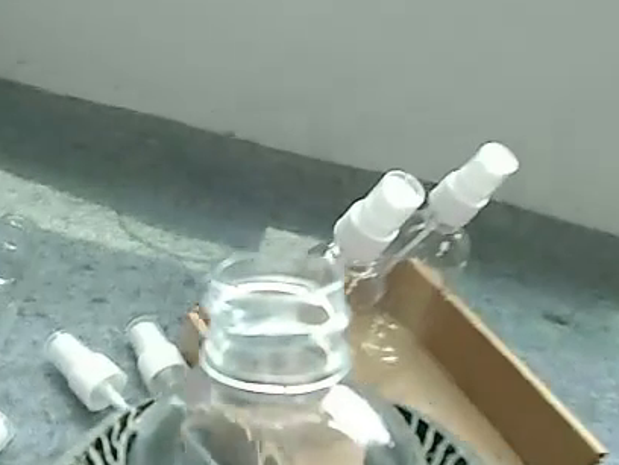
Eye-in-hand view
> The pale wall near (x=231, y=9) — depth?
Roughly 49.0 cm.
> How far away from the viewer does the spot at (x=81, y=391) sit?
It's 31.0 cm away.
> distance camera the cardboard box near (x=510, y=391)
The camera is 36.2 cm from the cardboard box near (x=510, y=391).
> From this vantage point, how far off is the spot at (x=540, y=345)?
I'd say 44.3 cm.
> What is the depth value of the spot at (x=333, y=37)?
Approximately 49.9 cm.
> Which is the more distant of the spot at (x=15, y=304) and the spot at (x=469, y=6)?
That's the spot at (x=469, y=6).
